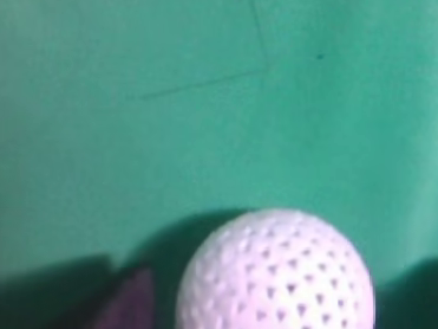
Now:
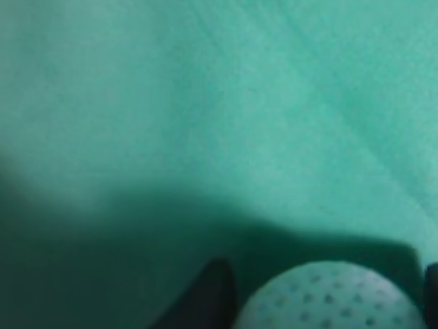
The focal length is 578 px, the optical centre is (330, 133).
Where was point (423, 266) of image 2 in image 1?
on the gripper
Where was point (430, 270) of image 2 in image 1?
on the gripper
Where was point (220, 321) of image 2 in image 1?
on the gripper
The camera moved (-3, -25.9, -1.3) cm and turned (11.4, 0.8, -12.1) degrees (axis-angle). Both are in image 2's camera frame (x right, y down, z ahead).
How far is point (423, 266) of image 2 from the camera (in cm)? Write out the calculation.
Same point in image 1: it moves with the camera, so can't triangulate
Depth by eye ≈ 12.7 cm
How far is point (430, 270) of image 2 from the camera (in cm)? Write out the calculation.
Same point in image 1: it moves with the camera, so can't triangulate
Depth by eye ≈ 11.1 cm
